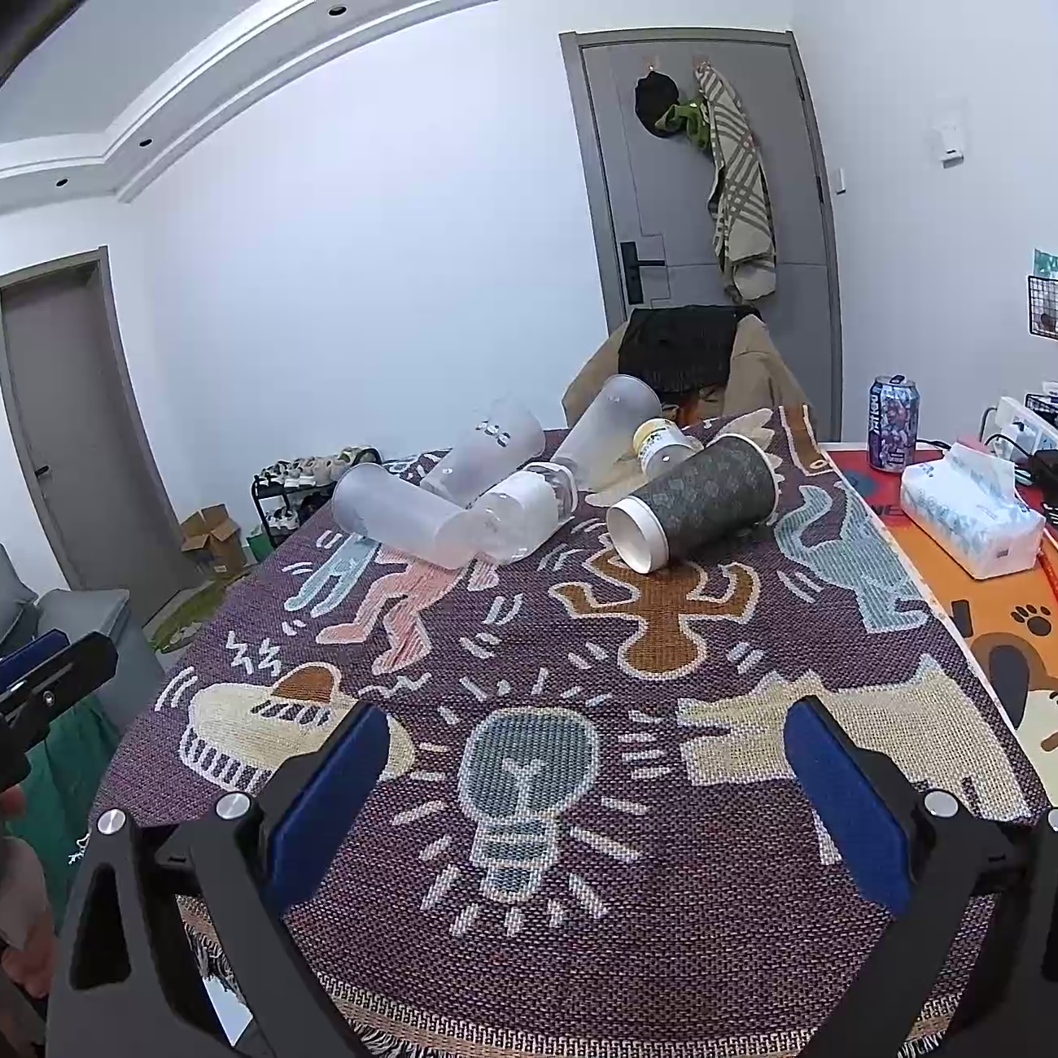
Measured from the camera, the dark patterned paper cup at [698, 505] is 15.2 inches away.
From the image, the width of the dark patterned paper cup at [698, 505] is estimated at 2.7 inches.
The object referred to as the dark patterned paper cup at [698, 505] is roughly 6.0 inches long.
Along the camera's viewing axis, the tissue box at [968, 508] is 13.1 inches out.
